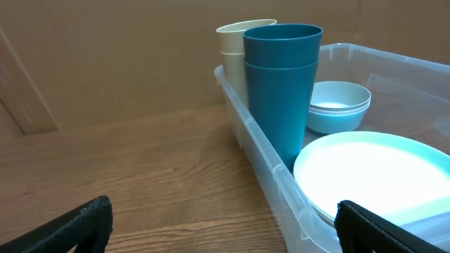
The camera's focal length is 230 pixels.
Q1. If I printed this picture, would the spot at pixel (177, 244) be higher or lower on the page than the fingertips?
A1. Lower.

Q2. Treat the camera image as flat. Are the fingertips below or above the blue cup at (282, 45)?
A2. Below.

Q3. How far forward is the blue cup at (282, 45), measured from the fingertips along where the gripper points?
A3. About 17.1 cm.

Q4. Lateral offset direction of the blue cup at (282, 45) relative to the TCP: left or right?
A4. Right.

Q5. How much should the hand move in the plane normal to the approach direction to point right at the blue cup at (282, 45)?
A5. Right by 5.7 cm, up by 4.5 cm.

